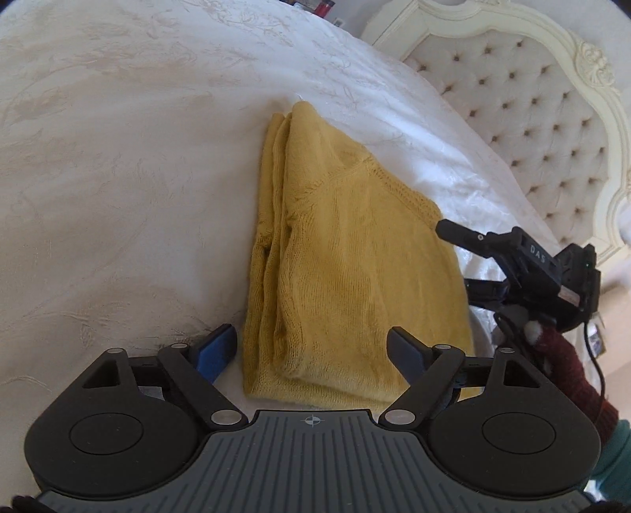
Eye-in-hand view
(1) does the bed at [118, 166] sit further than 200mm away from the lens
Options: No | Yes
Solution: No
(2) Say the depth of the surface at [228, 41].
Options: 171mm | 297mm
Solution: 297mm
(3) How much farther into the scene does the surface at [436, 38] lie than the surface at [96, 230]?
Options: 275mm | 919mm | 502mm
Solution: 919mm
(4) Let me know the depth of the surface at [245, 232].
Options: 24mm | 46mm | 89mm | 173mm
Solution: 173mm
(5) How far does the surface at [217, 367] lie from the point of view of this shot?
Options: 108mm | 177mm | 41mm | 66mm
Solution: 108mm
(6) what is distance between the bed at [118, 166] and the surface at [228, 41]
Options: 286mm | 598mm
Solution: 286mm
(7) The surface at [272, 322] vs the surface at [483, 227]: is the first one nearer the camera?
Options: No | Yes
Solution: Yes
